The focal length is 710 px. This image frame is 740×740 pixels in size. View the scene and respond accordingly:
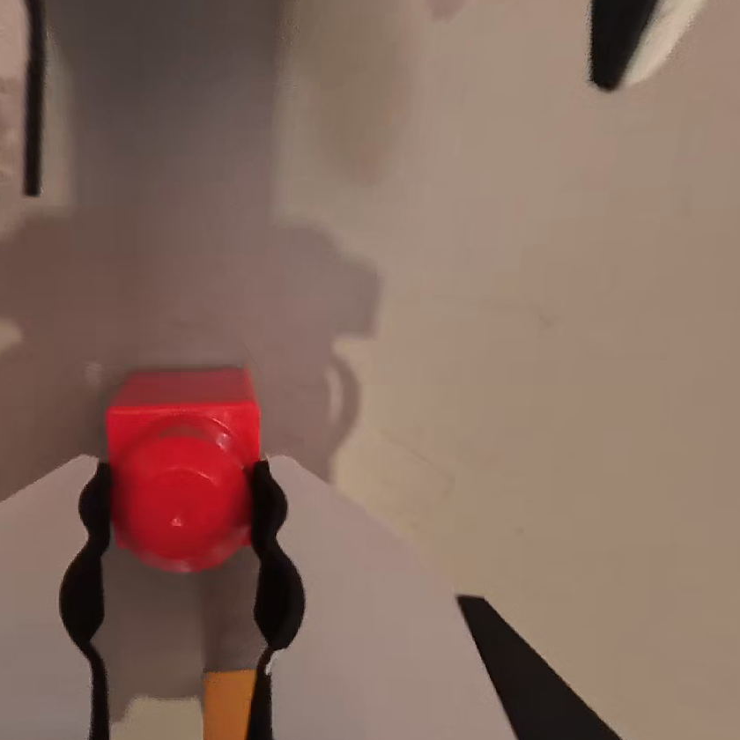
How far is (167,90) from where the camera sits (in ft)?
0.572

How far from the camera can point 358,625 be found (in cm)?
8.6

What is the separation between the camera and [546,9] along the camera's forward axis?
0.624 ft

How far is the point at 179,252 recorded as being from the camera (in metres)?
0.180

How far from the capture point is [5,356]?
174mm

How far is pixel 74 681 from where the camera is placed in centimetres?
6.8

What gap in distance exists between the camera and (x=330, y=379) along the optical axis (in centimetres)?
19.4

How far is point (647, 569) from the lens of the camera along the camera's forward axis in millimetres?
222

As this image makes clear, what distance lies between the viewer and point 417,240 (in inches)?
7.58
